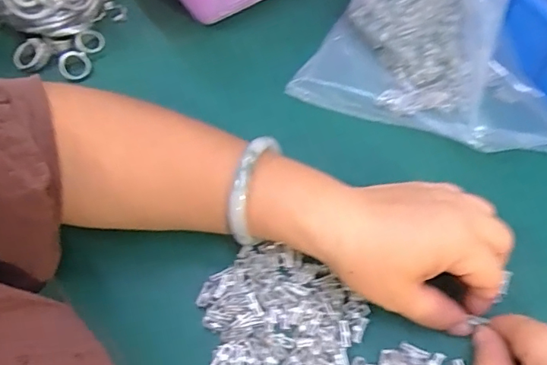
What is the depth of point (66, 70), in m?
0.419
